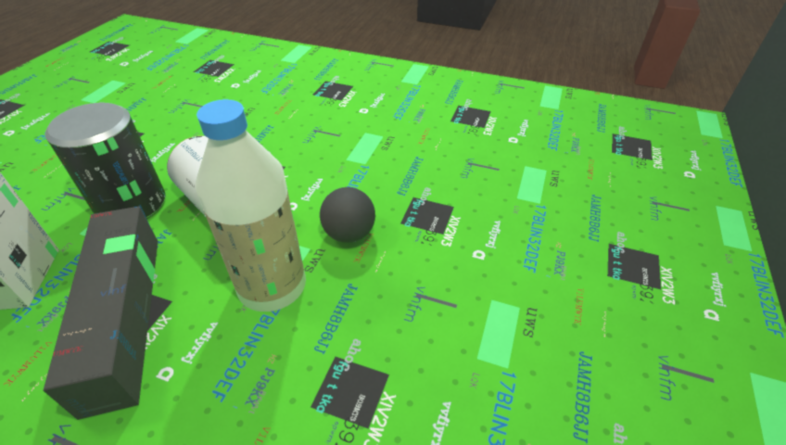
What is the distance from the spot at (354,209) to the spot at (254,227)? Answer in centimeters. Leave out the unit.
11.8

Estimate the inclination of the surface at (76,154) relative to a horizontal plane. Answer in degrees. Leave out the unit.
90

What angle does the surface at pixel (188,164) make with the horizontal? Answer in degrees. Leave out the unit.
34

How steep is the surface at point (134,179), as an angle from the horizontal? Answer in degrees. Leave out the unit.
90

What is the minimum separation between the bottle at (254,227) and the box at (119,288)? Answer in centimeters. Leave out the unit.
7.6

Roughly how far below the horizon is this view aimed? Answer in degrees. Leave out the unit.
45

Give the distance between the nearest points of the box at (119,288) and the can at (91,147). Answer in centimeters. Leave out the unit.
3.0

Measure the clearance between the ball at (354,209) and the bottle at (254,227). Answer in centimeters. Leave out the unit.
3.5

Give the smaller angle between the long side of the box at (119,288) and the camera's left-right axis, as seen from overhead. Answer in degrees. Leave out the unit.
75

